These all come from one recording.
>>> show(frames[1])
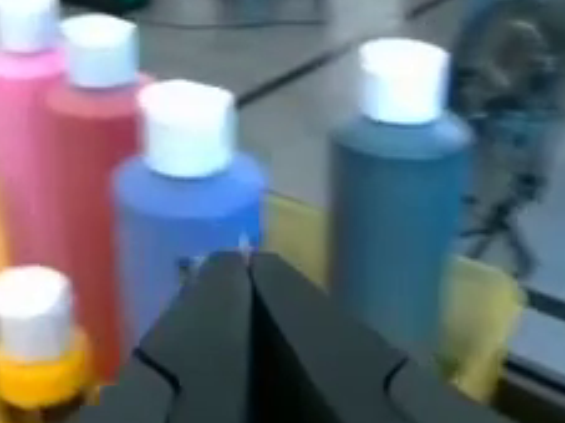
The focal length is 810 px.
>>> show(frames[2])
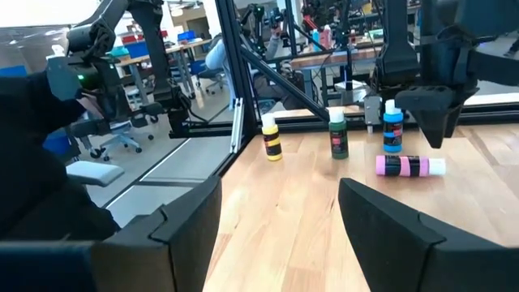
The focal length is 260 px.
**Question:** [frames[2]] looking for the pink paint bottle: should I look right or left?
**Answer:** Right

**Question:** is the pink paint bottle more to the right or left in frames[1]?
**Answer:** Left

